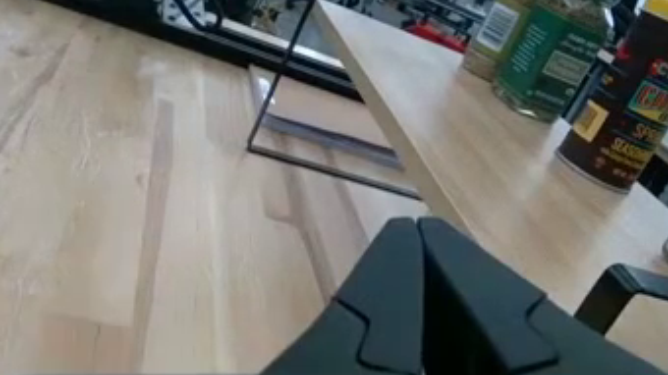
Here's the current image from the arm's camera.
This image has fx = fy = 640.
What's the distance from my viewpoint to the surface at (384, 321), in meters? About 0.07 m.
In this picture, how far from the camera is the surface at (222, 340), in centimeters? About 36 cm.
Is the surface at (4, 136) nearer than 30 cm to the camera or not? No.
